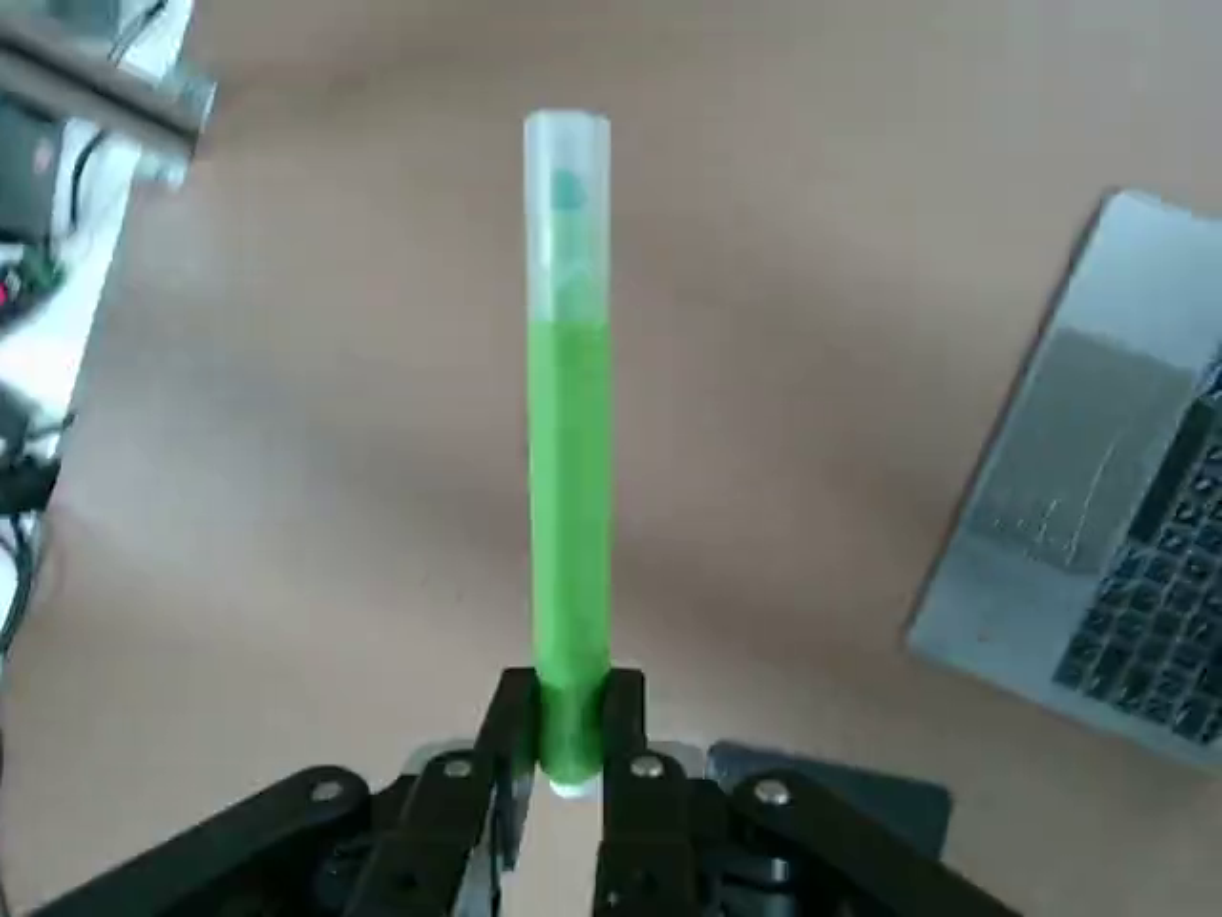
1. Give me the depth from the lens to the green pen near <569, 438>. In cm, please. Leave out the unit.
13.1
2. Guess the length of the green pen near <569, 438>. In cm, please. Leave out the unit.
12.3
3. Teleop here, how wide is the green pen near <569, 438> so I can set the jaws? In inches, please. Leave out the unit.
0.6
